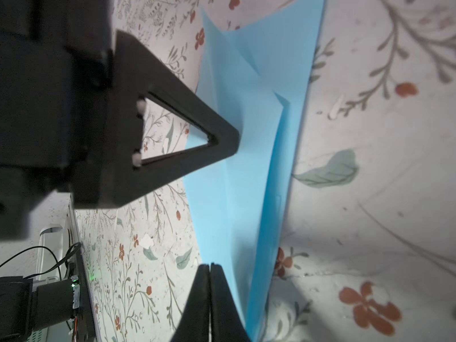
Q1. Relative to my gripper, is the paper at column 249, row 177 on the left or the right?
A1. Right for the paper at column 249, row 177.

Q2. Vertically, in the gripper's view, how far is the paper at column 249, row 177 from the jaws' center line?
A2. Roughly 30 mm up.

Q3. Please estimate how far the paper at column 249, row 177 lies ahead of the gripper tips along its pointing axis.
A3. It's 37 mm.

